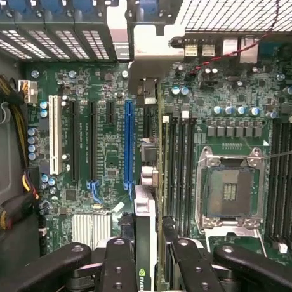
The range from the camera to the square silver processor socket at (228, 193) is 29.0 cm.
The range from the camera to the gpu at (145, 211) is 13.6 cm.
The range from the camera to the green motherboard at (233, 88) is 28.1 cm.
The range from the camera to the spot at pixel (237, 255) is 9.8 cm.
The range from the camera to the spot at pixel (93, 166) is 27.5 cm.
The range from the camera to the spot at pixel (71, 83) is 27.3 cm.
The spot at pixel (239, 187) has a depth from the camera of 28.9 cm.
